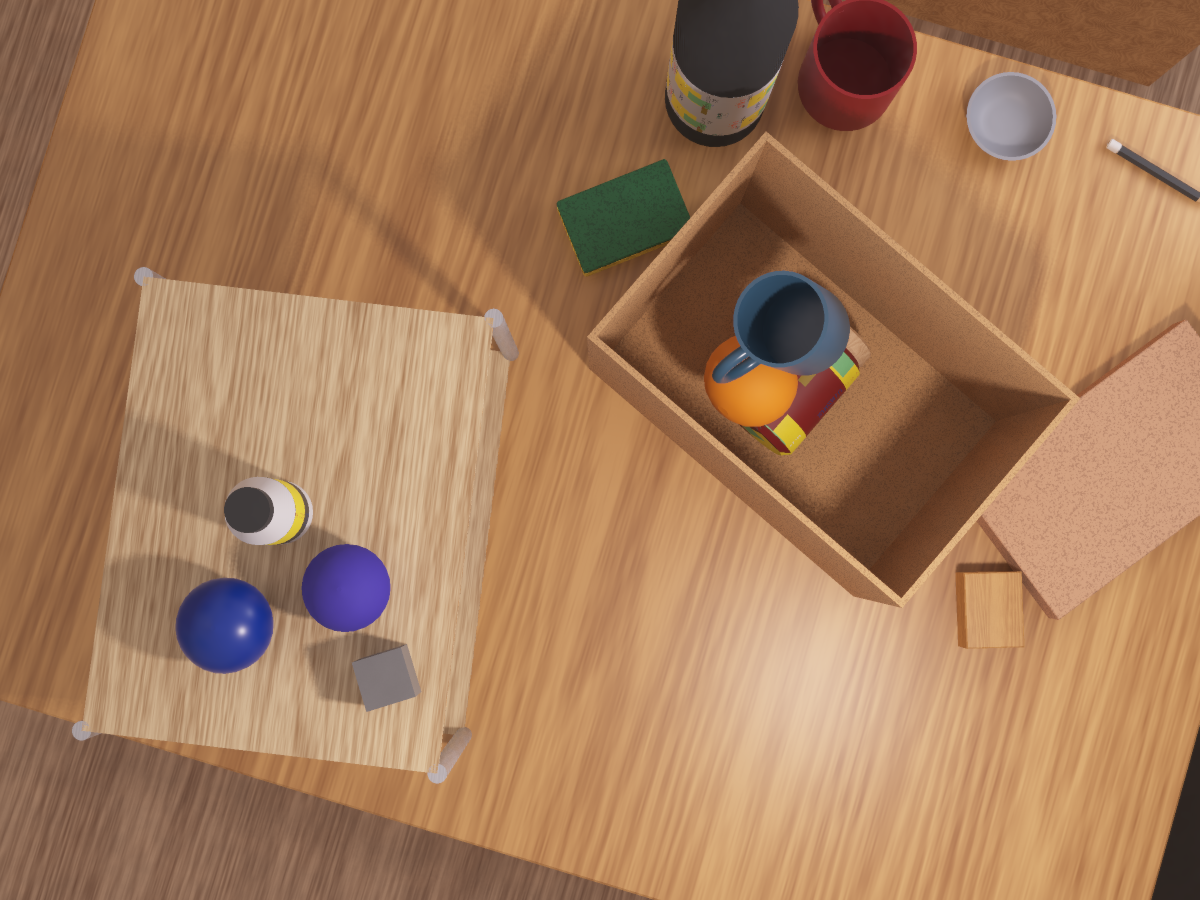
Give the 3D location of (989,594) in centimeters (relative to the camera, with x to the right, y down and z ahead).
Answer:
(32.6, 12.1, 132.3)

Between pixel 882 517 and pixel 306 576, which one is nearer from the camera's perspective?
pixel 306 576

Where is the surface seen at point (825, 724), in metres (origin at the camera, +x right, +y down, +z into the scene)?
(0.193, 0.235, 1.350)

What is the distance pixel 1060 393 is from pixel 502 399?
0.468 m

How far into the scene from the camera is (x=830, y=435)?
1.360 meters

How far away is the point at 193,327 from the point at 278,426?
0.313 feet

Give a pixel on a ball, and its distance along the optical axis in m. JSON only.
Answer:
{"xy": [346, 588], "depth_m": 1.075}

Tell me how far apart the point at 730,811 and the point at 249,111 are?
0.735 meters

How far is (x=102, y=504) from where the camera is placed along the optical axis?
1.360 m

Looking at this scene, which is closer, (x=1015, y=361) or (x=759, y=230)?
(x=1015, y=361)

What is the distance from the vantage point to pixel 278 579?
113.6cm

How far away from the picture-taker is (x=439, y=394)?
1.144 meters

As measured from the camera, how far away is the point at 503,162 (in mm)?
1376

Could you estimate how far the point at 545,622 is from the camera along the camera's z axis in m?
1.354

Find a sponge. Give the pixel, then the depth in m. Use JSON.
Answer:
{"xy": [623, 217], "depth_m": 1.348}

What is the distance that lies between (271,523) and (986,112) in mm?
730

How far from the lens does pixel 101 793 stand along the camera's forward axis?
213.3 centimetres

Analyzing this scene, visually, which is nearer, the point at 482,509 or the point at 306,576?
the point at 306,576

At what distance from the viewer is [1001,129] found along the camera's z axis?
137.4cm
